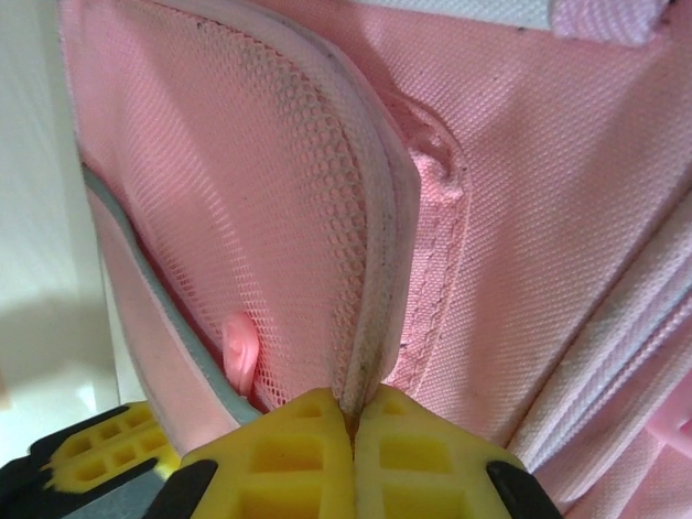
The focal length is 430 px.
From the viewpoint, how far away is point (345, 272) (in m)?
0.086

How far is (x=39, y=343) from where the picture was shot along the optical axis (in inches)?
21.95

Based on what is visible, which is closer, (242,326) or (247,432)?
(247,432)

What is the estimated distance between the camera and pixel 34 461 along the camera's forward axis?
179 mm

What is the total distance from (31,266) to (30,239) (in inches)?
1.32

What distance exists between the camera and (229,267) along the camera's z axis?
4.89 inches

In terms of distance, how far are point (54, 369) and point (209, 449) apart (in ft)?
2.090

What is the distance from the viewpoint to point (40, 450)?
0.184m

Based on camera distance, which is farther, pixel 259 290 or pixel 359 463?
pixel 259 290

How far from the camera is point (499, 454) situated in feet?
0.216

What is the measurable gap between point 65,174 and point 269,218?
1.889 feet

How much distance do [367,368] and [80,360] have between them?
64.2 centimetres

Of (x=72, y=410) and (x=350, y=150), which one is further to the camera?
(x=72, y=410)

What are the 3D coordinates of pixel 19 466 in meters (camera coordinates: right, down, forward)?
(-0.134, 0.085, 0.177)

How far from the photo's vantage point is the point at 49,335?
0.564 metres

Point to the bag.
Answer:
(525, 214)

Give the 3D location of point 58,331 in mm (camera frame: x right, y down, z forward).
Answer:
(-382, 95, 572)

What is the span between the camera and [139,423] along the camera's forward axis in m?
0.200
